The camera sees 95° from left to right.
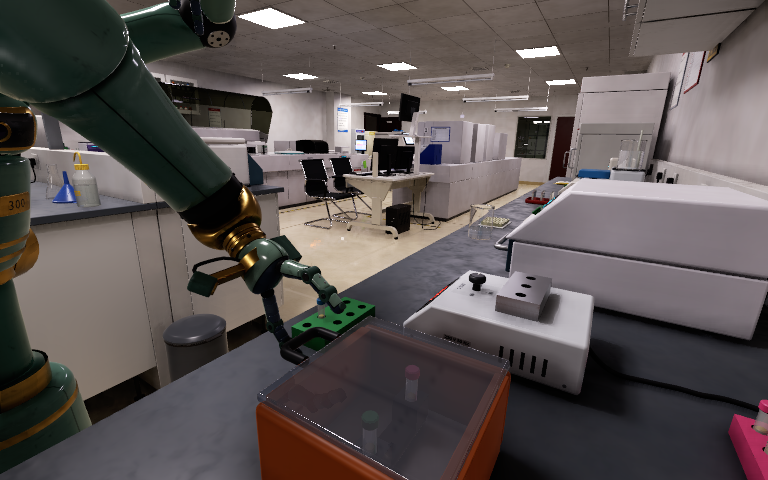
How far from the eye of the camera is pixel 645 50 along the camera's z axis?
5.545 ft

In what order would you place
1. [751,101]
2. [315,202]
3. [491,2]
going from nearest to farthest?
1. [751,101]
2. [491,2]
3. [315,202]

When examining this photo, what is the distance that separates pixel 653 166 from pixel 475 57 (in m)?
4.228

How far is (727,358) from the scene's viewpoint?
1.568ft

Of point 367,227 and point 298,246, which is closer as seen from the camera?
point 298,246

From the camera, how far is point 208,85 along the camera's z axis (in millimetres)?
7553

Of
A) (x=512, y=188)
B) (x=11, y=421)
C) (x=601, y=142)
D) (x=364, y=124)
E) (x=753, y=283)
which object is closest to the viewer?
(x=11, y=421)

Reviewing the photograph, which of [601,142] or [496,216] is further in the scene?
[601,142]

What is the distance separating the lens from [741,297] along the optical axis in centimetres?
50.0

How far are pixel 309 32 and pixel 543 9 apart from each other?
114.39 inches

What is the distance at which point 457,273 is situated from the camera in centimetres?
76.8

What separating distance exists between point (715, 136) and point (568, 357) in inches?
61.17

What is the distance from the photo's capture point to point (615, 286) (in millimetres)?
580

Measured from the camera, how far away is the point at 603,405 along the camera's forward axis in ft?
1.265

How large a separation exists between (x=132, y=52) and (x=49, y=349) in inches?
63.65

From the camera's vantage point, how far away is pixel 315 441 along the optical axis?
0.229m

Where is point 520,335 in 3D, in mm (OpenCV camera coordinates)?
(155, 108, 403)

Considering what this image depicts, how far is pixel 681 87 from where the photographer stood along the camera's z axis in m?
2.352

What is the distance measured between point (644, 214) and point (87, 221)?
1.705m

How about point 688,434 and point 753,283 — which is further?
point 753,283

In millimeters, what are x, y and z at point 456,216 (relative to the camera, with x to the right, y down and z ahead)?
(1199, -388, 5866)

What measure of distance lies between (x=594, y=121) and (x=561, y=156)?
818.8cm

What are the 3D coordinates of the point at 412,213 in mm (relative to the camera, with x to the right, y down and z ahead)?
(441, -410, 5489)
